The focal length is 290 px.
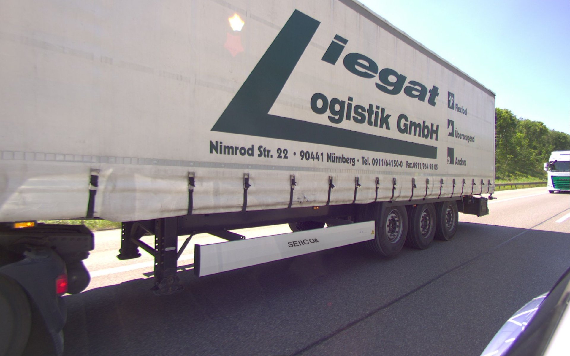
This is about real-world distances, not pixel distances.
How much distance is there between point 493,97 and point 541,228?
388cm

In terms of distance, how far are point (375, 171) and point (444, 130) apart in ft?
9.36

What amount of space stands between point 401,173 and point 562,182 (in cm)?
3241

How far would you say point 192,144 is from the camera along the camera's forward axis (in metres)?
2.92

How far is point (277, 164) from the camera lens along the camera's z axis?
3200 mm

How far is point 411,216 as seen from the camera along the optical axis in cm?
596

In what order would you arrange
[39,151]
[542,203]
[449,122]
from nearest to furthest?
[39,151], [449,122], [542,203]

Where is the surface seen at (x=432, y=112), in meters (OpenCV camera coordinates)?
(3.10, -1.22, 6.05)

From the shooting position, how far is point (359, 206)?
16.8ft

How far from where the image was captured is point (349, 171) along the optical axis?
13.8 ft

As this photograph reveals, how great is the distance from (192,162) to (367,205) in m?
3.45

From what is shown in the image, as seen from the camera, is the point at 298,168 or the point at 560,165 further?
the point at 560,165

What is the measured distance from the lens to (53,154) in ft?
6.46

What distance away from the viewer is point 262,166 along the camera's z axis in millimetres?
3083

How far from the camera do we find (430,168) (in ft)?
19.5

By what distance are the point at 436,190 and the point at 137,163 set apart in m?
5.85

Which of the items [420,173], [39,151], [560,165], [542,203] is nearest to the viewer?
[39,151]

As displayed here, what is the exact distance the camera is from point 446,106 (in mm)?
6495

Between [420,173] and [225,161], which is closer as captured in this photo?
[225,161]

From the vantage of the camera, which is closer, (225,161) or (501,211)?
(225,161)

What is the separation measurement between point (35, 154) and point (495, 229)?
33.0ft

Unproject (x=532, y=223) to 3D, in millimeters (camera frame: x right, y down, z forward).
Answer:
(8012, 1494, 9411)

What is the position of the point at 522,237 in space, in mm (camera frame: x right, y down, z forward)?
(5892, 1477, 7199)
